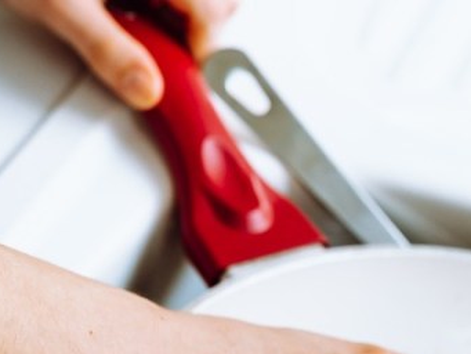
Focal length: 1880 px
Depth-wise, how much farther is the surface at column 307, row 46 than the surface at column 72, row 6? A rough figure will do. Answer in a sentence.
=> Along the optical axis, the surface at column 307, row 46 is offset behind the surface at column 72, row 6 by 5 in.
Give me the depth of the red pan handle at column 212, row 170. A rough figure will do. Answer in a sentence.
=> From where the picture was taken, the red pan handle at column 212, row 170 is about 31 in away.
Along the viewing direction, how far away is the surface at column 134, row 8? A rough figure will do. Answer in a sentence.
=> The distance between the camera and the surface at column 134, row 8 comes out to 32 in.
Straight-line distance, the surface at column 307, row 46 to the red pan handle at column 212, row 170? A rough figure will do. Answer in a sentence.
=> The surface at column 307, row 46 and the red pan handle at column 212, row 170 are 5 in apart.
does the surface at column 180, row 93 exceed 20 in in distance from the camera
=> Yes
